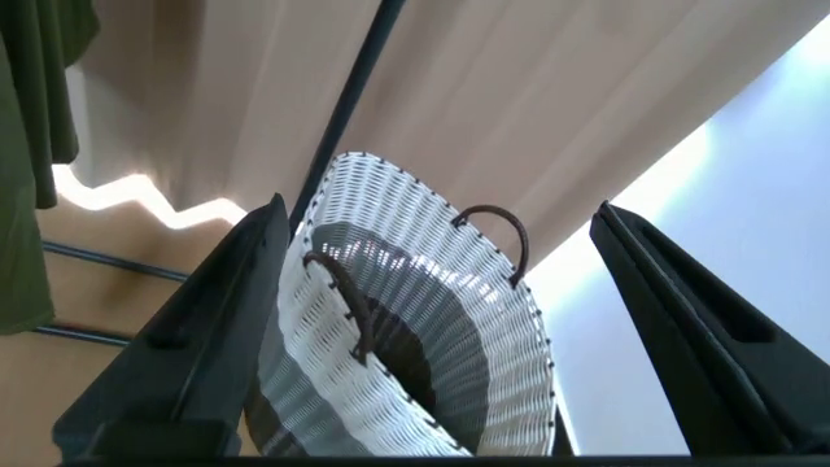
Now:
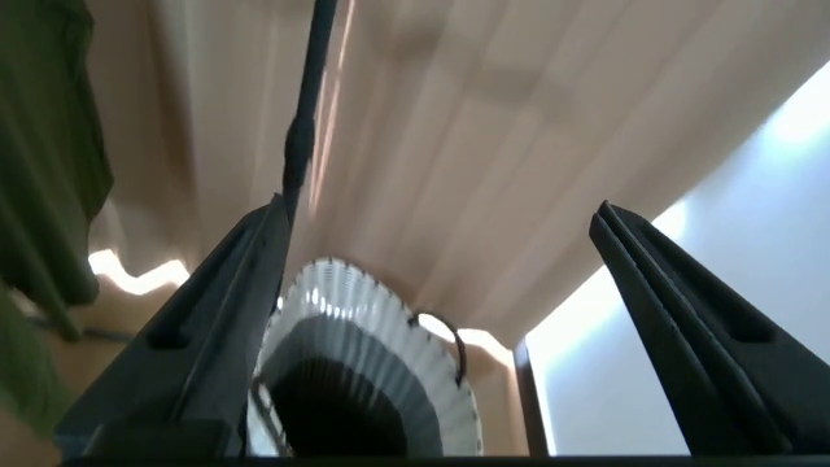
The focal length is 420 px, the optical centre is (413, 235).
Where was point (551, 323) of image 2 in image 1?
[550, 263]
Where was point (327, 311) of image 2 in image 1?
[350, 219]
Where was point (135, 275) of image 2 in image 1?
[93, 186]
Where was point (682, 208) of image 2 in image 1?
[704, 134]
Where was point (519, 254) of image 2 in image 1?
[534, 183]
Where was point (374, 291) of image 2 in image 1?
[412, 190]
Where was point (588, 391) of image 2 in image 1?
[594, 322]
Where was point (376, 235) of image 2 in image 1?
[392, 150]
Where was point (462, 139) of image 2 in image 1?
[511, 35]
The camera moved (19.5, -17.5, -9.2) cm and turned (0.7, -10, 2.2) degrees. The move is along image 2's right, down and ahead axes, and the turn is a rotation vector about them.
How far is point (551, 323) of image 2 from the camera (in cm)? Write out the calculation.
Match in image 1: (550, 263)
Lens distortion: small
Corrected for the turn = (550, 263) rotated by (-0.7, 10, -2.2) degrees = (638, 263)
Shift in x = 638 − 551 = 87 px
Pixels from centre = 638 − 413 = 225 px
Depth = (focal length × move right − pixels from centre × move ahead) / shift = (420 × 19.5 − 225 × (-9.2)) / 87 = (8190 − (-2070)) / 87 = 10260 / 87 = 117.9 cm
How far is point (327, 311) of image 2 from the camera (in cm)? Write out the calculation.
Match in image 1: (350, 219)
Lens distortion: small
Corrected for the turn = (350, 219) rotated by (-0.7, 10, -2.2) degrees = (423, 225)
Shift in x = 423 − 327 = 96 px
Pixels from centre = 423 − 413 = 10 px
Depth = (focal length × move right − pixels from centre × move ahead) / shift = (420 × 19.5 − 10 × (-9.2)) / 96 = (8190 − (-92)) / 96 = 8282 / 96 = 86.3 cm
